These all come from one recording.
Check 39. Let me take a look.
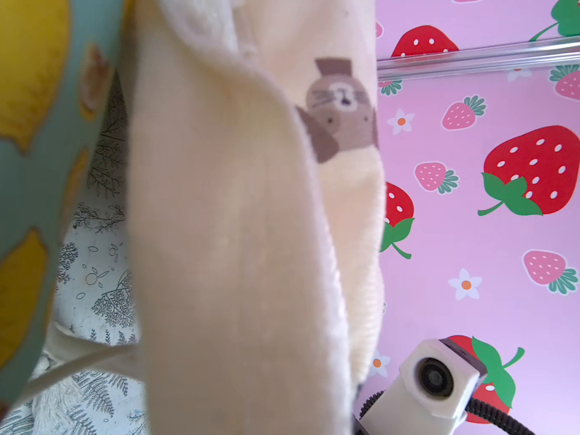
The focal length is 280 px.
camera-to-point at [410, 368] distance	15.3 cm.
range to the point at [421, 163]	67.0 cm.
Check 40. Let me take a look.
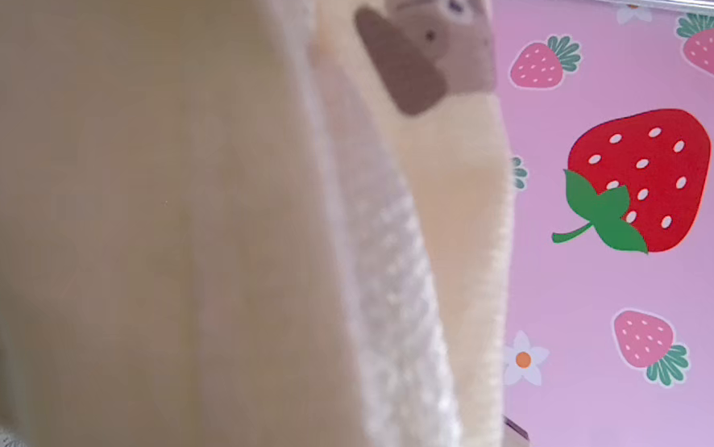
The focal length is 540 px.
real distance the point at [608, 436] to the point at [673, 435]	7.2 cm.
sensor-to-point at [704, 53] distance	70.6 cm.
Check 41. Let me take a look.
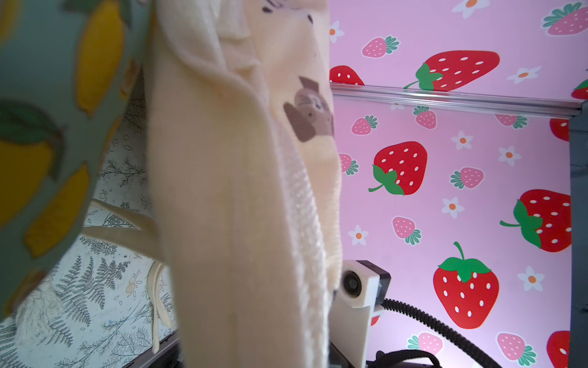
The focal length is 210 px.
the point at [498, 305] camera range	58.3 cm.
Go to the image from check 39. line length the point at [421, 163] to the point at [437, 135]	6.8 cm.
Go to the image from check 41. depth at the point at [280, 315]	6.6 cm.
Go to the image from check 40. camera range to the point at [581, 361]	65.4 cm.
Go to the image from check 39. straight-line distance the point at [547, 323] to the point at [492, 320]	9.2 cm.
